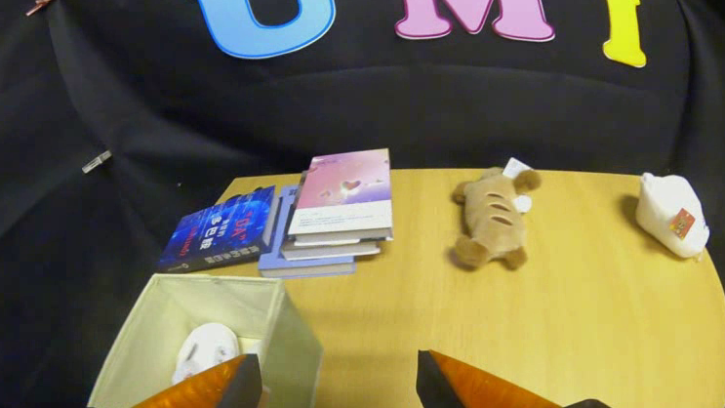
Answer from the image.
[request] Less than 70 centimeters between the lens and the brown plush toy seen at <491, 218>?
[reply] yes
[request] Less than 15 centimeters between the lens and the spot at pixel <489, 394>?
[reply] yes
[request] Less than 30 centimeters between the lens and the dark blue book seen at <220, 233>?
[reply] no
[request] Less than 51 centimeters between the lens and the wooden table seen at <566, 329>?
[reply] yes
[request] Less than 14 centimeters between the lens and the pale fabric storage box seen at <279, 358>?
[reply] no
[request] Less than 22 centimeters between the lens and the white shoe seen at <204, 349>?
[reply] no
